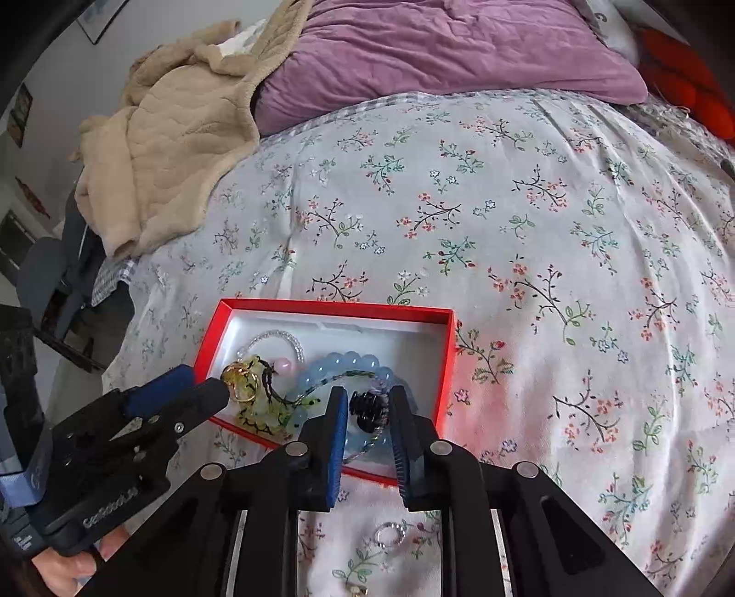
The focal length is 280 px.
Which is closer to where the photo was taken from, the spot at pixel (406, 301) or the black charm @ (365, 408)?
The black charm @ (365, 408).
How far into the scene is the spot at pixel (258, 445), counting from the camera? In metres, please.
0.201m.
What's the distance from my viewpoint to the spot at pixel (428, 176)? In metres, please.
0.250m.
